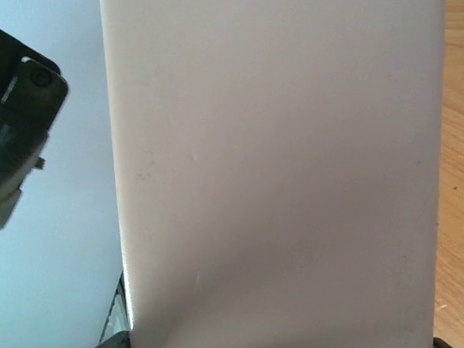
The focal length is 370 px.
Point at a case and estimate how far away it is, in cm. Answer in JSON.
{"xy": [275, 186], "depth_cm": 7.6}
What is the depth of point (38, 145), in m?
0.14
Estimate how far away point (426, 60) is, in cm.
7.4
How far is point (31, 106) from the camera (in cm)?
15.0
